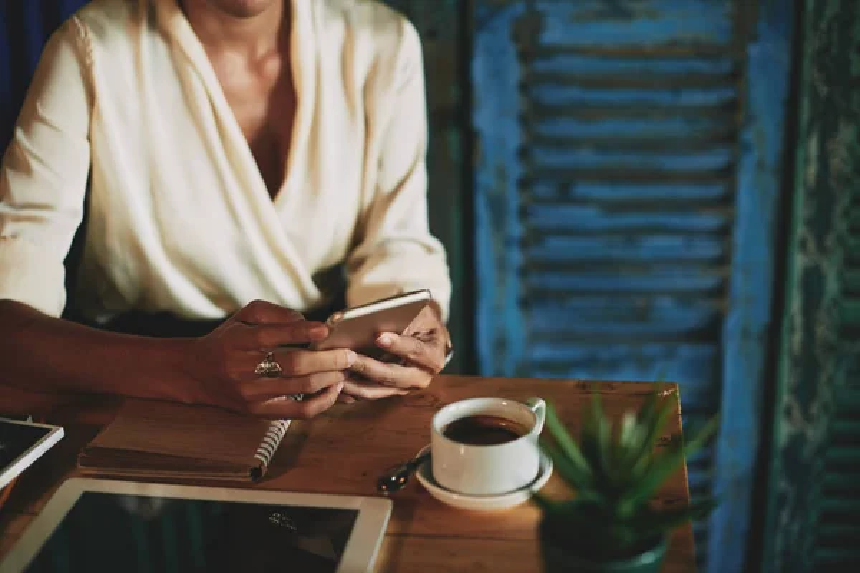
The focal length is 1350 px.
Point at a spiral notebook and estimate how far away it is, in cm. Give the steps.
Pixel: (182, 443)
Edge pixels: (80, 451), (280, 443)
Apparent size = sqrt((280 - 80)**2 + (451 - 443)**2) = 200 px
Physical size ~ 19.1 cm
Depth = focal length * physical size / apparent size = 1350 * 19.1 / 200 = 128.9 cm
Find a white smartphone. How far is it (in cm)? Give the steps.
Pixel: (373, 323)
Edge pixels: (313, 348), (432, 297)
Apparent size = sqrt((432 - 313)**2 + (348 - 297)**2) = 129 px
Physical size ~ 12.8 cm
Depth = focal length * physical size / apparent size = 1350 * 12.8 / 129 = 134.0 cm
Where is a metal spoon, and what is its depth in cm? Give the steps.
Pixel: (400, 474)
Edge pixels: (379, 492), (429, 451)
Apparent size = sqrt((429 - 379)**2 + (492 - 451)**2) = 65 px
Physical size ~ 5.9 cm
Depth = focal length * physical size / apparent size = 1350 * 5.9 / 65 = 122.5 cm
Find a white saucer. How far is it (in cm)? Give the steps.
Pixel: (482, 499)
Edge pixels: (422, 484), (539, 489)
Apparent size = sqrt((539 - 422)**2 + (489 - 484)**2) = 117 px
Physical size ~ 10.4 cm
Depth = focal length * physical size / apparent size = 1350 * 10.4 / 117 = 120.0 cm
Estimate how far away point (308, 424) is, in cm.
137.3
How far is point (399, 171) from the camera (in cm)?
182.9
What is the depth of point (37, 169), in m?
1.610
